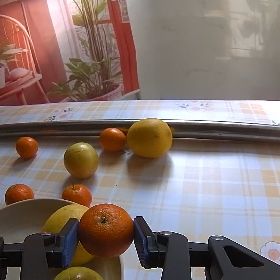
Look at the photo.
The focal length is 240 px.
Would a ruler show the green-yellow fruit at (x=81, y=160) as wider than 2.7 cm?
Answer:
yes
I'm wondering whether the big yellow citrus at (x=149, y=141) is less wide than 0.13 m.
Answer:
yes
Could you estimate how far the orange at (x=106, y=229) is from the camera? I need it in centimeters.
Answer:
12.9 cm
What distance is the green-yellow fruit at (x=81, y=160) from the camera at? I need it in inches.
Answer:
11.8 in
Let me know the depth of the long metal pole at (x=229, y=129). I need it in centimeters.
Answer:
31.1 cm
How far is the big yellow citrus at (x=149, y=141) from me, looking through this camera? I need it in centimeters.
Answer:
30.1 cm
